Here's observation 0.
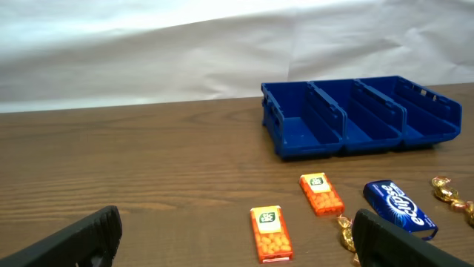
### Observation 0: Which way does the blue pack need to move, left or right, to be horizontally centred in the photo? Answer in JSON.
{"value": "left"}

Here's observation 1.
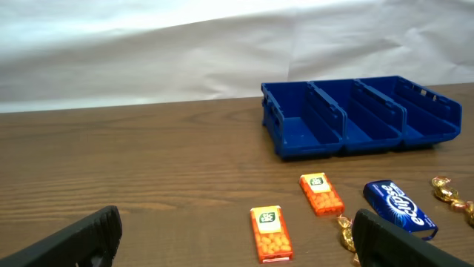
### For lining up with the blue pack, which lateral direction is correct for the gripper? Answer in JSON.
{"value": "right"}

